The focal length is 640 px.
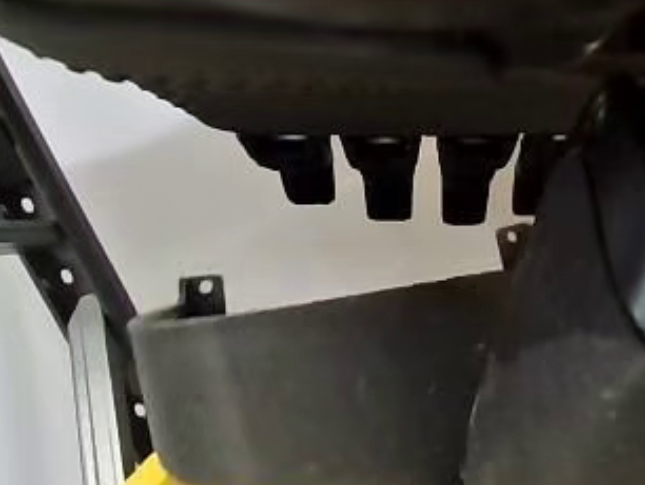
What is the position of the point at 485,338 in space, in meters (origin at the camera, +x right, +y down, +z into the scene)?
(0.022, 0.013, 0.084)

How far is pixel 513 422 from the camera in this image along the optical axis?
0.229 ft

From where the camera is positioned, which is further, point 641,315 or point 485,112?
point 485,112

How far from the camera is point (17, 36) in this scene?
6.8cm

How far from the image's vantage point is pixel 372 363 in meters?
0.091

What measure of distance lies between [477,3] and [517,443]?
4.7 centimetres

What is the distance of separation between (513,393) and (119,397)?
505 mm

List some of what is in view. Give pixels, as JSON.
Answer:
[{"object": "black cradle", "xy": [310, 395]}]

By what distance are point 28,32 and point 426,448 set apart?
0.069 metres

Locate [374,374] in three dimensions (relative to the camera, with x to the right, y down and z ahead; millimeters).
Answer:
(8, 19, 91)

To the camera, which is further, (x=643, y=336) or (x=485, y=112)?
(x=485, y=112)

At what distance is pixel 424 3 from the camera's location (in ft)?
0.174

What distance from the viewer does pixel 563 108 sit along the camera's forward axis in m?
0.072

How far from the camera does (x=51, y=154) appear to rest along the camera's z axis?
58.3 cm

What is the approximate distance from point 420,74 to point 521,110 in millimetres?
18

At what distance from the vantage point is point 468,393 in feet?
0.283

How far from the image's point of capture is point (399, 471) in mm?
93
